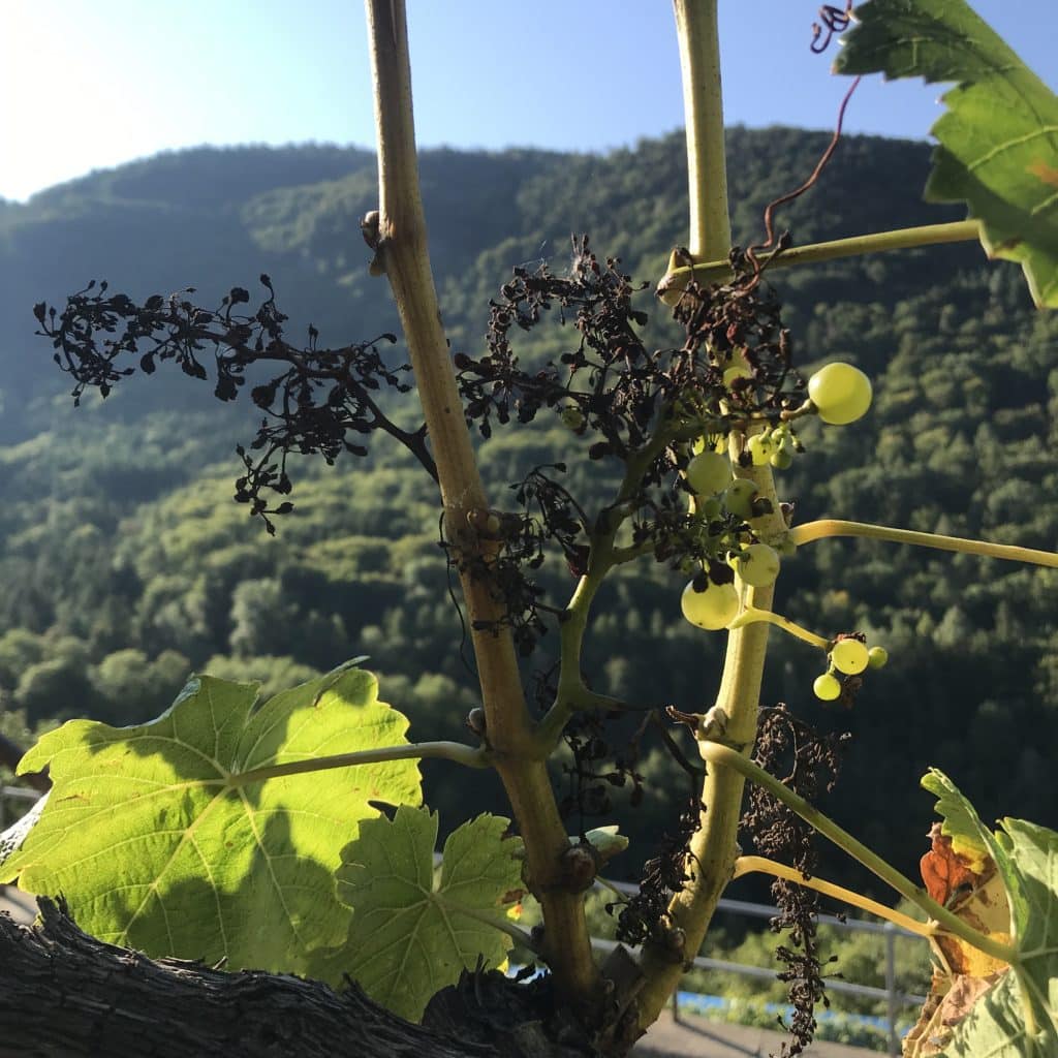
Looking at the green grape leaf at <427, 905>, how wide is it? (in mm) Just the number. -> 50
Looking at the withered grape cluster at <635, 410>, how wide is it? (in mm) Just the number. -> 69
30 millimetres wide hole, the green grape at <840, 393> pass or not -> Yep.
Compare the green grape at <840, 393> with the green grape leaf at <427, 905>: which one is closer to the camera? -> green grape
